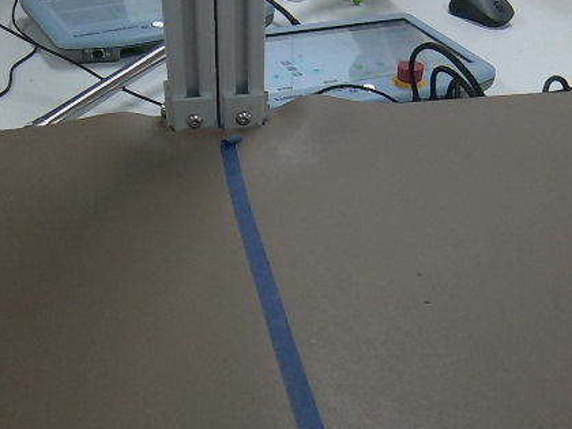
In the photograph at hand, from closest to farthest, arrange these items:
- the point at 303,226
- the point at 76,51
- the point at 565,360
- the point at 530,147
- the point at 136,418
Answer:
the point at 136,418 < the point at 565,360 < the point at 303,226 < the point at 530,147 < the point at 76,51

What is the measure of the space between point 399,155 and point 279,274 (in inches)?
5.54

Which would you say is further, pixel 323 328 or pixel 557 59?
pixel 557 59

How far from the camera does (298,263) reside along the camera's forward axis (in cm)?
31.8

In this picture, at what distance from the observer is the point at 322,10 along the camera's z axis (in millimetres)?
952

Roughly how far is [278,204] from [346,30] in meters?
0.514

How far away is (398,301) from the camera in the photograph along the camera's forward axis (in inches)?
11.70

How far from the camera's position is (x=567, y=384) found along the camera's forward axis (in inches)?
10.14

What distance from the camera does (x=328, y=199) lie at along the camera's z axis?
365 millimetres

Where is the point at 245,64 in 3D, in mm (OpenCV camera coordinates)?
(-25, -93, 402)

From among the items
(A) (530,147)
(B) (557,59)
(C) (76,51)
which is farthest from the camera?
(B) (557,59)

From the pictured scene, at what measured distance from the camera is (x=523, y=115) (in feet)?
1.511

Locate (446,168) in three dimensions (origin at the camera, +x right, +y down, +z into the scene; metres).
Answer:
(0.101, -0.029, 0.398)

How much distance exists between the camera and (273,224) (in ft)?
1.133

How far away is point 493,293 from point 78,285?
0.654 feet

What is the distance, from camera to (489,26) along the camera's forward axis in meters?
0.926

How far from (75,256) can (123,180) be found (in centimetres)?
7.1

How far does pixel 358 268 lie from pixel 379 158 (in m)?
0.112

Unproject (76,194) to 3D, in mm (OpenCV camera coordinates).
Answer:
(-118, -11, 363)

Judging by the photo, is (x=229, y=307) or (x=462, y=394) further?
(x=229, y=307)

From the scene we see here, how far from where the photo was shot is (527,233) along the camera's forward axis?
0.345m

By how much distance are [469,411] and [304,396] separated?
0.216ft

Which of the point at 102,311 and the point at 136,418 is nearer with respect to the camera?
the point at 136,418
